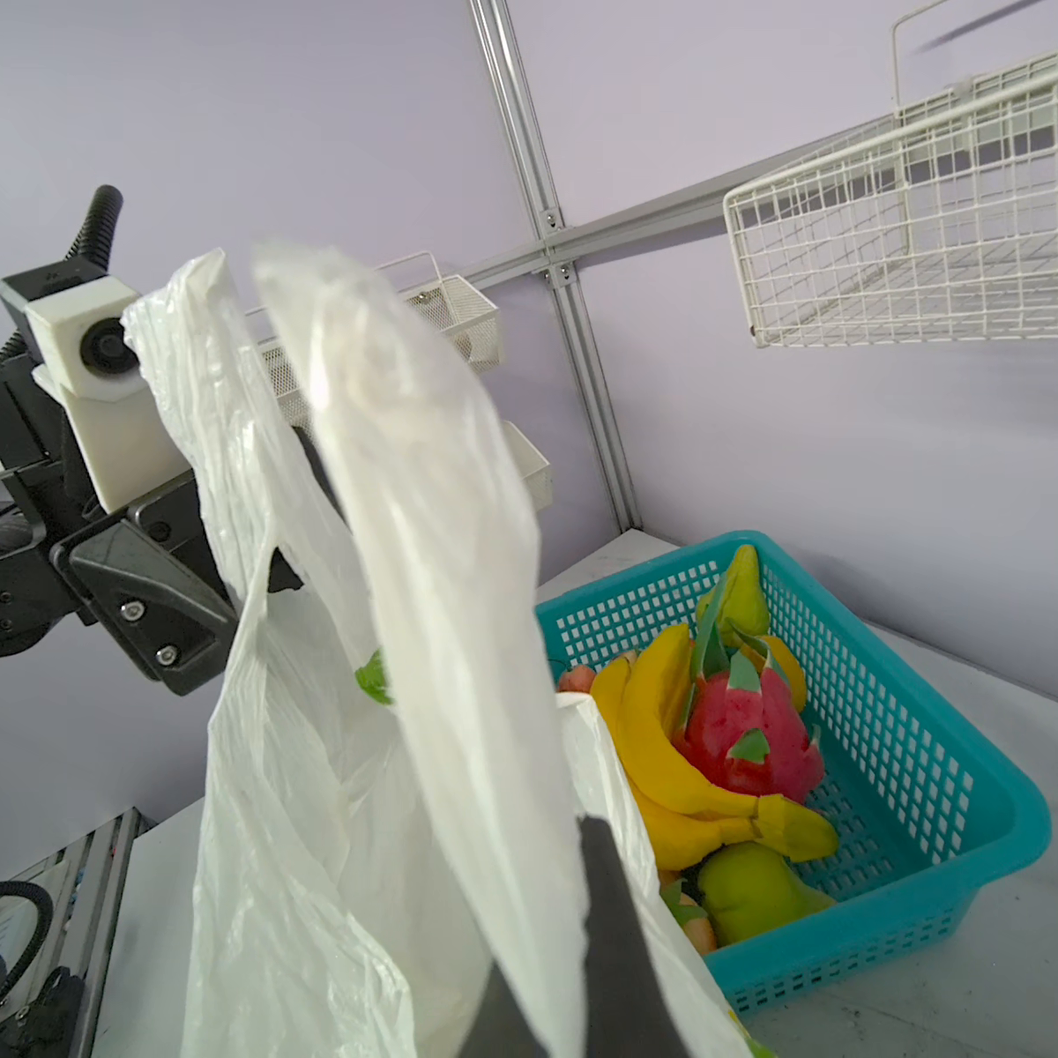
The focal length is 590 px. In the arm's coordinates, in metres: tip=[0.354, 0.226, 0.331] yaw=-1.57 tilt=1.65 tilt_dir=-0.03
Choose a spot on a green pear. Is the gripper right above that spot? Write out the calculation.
Green pear: pixel (754, 889)
Where the gripper would land: below the picture
Offset right in the picture ≈ 0.044 m
Offset up in the picture ≈ 0.160 m
Picture right, in the arm's axes = (cos(yaw), sin(yaw)) = (cos(-1.57), sin(-1.57)) = (0.001, -1.000)
Picture up, in the arm's axes = (-sin(yaw), cos(yaw)) = (1.000, 0.001)
Move = offset right × picture right + offset up × picture up = 0.044 × (0.001, -1.000) + 0.160 × (1.000, 0.001) = (0.160, -0.044) m
Target = tip + move = (0.354, 0.226) + (0.160, -0.044) = (0.514, 0.182) m
Length of the move = √(0.160² + (-0.044)²) = 0.166 m
Lined up (within 0.02 m)? 0.166 ≥ 0.02, so no
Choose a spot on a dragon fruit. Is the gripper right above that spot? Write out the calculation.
Dragon fruit: pixel (745, 733)
Where the gripper would land: below the picture
Offset right in the picture ≈ 0.065 m
Offset up in the picture ≈ 0.224 m
Picture right, in the arm's axes = (cos(yaw), sin(yaw)) = (cos(-1.57), sin(-1.57)) = (0.001, -1.000)
Picture up, in the arm's axes = (-sin(yaw), cos(yaw)) = (1.000, 0.001)
Move = offset right × picture right + offset up × picture up = 0.065 × (0.001, -1.000) + 0.224 × (1.000, 0.001) = (0.224, -0.065) m
Target = tip + move = (0.354, 0.226) + (0.224, -0.065) = (0.578, 0.161) m
Length of the move = √(0.224² + (-0.065)²) = 0.233 m
Lined up (within 0.02 m)? 0.233 ≥ 0.02, so no
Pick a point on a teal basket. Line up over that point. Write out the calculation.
Teal basket: pixel (920, 805)
Where the gripper would land: below the picture
Offset right in the picture ≈ 0.157 m
Offset up in the picture ≈ 0.203 m
Picture right, in the arm's axes = (cos(yaw), sin(yaw)) = (cos(-1.57), sin(-1.57)) = (0.001, -1.000)
Picture up, in the arm's axes = (-sin(yaw), cos(yaw)) = (1.000, 0.001)
Move = offset right × picture right + offset up × picture up = 0.157 × (0.001, -1.000) + 0.203 × (1.000, 0.001) = (0.203, -0.157) m
Target = tip + move = (0.354, 0.226) + (0.203, -0.157) = (0.557, 0.069) m
Length of the move = √(0.203² + (-0.157)²) = 0.257 m
Lined up before moving (within 0.02 m)? 0.257 ≥ 0.02, so no
